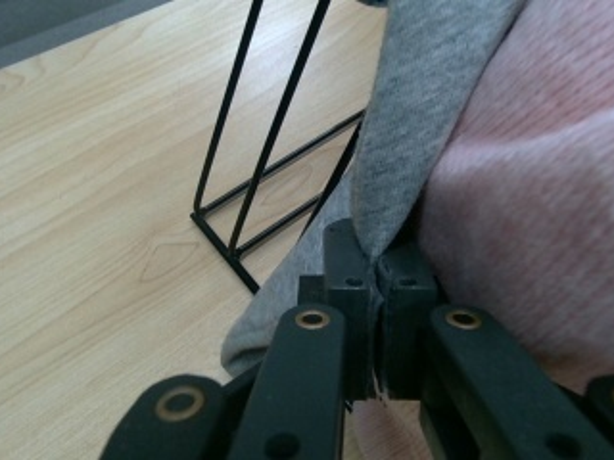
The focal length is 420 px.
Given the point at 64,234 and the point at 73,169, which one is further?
the point at 73,169

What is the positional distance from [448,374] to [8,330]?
19.2cm

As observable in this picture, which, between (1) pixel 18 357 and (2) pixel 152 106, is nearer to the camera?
(1) pixel 18 357

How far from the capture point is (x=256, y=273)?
19.6 cm

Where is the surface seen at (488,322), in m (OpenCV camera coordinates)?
(0.029, 0.015, 0.066)

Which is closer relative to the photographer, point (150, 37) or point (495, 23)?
point (495, 23)

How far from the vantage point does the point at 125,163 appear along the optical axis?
0.229 metres

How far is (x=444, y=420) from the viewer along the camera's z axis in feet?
0.218

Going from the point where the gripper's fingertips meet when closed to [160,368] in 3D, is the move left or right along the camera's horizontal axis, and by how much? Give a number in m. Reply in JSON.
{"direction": "left", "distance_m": 0.074}

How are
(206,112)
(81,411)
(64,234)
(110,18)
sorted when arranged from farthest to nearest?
(110,18), (206,112), (64,234), (81,411)

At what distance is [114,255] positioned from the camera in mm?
200

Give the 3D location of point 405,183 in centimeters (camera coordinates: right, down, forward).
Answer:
(1.9, -0.9, 8.0)

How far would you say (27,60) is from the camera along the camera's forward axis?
0.273 metres

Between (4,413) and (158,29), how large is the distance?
24.7 cm

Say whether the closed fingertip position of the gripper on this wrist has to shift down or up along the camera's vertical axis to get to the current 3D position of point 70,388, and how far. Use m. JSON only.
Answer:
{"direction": "down", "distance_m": 0.056}

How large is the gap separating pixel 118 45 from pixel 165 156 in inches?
4.28

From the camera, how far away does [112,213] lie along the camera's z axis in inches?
8.36

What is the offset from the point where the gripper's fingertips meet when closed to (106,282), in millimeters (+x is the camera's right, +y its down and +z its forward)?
(-105, 17, 80)

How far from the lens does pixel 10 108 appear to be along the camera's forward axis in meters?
0.250

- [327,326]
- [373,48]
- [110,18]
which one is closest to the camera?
[327,326]

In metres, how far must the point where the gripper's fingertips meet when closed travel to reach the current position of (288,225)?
0.100

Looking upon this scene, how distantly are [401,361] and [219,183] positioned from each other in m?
0.168

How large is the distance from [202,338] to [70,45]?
229 mm

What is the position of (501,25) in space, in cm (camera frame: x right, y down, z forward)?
(3.3, -3.5, 6.9)

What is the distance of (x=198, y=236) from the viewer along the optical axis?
0.206 m

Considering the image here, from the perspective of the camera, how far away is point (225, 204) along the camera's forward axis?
21.5 cm

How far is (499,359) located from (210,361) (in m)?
0.140
